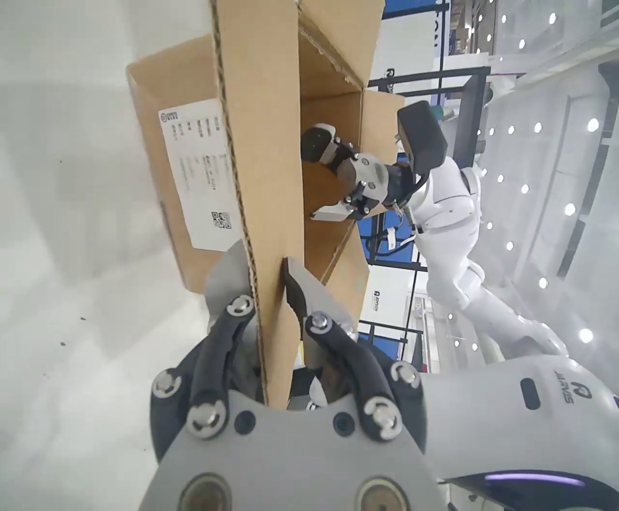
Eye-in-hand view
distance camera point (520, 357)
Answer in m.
0.469 meters or so.
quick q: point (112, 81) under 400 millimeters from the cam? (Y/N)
Y.
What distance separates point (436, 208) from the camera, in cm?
33.8 centimeters or so.
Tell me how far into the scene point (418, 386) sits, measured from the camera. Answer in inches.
2.7 inches from the camera.
